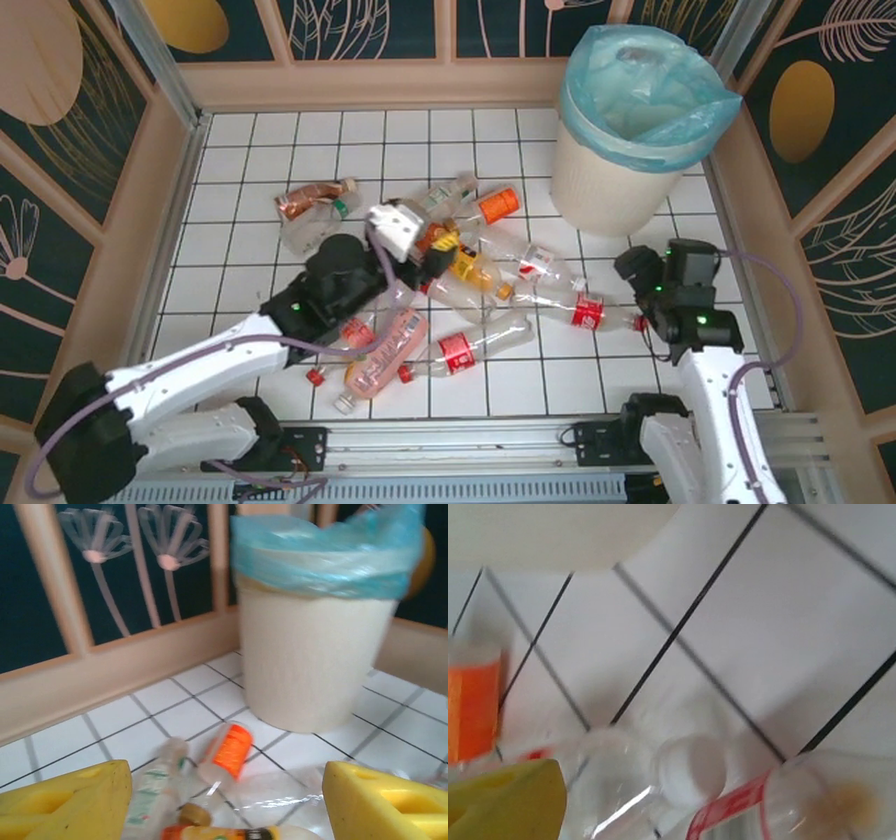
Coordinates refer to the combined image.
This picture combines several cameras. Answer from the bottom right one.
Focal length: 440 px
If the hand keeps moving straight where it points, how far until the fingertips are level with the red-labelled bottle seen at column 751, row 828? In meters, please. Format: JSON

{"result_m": 0.042}

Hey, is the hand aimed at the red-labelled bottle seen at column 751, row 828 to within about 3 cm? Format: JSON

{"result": false}

